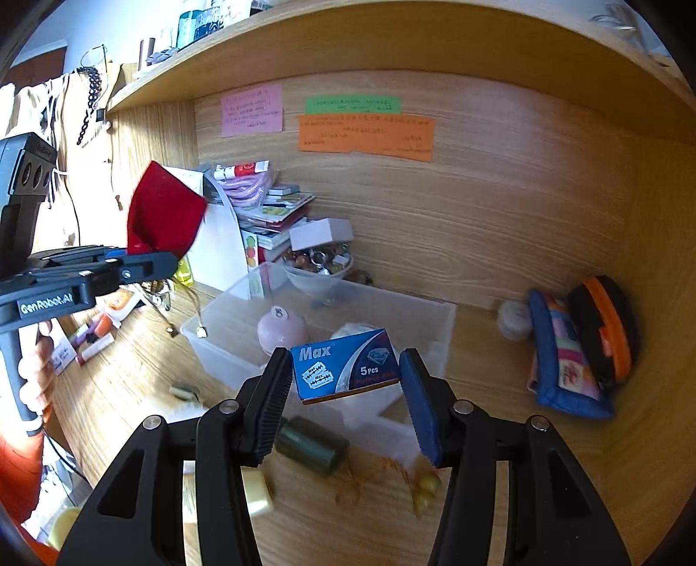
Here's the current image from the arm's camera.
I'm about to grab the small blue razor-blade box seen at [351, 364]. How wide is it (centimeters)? 2.7 cm.
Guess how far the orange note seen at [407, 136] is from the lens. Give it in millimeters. 311 mm.
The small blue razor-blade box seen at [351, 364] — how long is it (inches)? 1.8 in.
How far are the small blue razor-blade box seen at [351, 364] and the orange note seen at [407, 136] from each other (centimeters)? 31.8 cm.
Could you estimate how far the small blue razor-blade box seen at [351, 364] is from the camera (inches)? 4.6 in.
